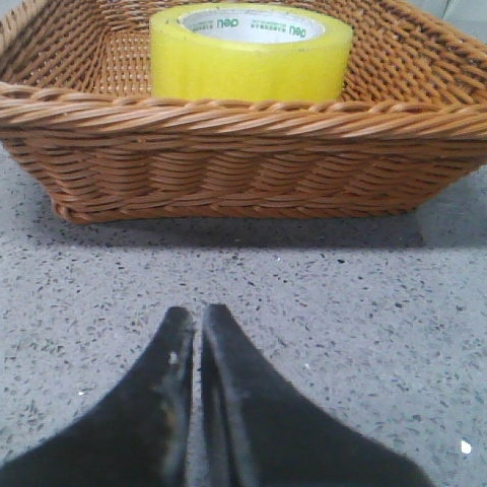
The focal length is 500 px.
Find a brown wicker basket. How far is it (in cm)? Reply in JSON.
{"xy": [226, 163], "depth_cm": 19.5}
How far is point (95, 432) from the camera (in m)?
0.06
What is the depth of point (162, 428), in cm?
6.3
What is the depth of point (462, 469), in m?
0.14
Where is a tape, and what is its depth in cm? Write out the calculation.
Location: (249, 53)
Edge pixels: (150, 50), (348, 53)
Size in the image = √((348 − 150)² + (53 − 50)²) = 198 px
Real size ≈ 10.3 cm
Distance = focal length × real size / size in the image = 500 × 10.3 / 198 = 26.0 cm
